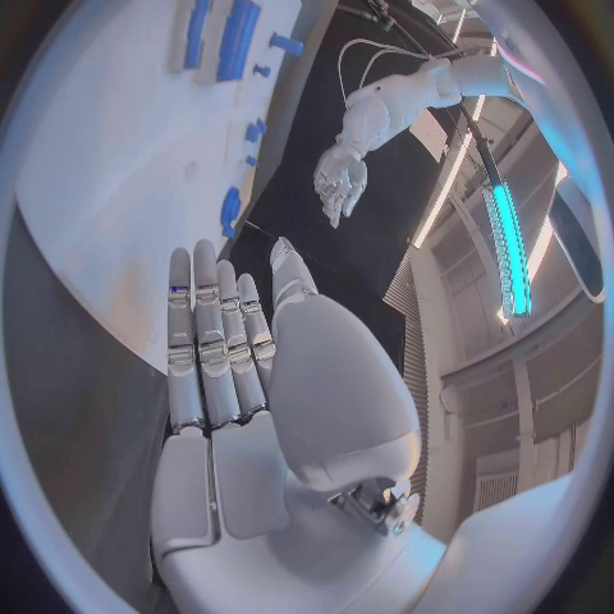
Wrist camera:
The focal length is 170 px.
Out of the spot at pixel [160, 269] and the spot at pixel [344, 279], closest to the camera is the spot at pixel [160, 269].
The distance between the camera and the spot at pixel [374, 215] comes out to 98 cm.
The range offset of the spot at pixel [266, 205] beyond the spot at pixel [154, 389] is 76 cm.
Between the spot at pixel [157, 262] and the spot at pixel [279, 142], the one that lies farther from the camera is the spot at pixel [279, 142].
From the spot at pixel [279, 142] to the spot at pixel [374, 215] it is 72 cm.
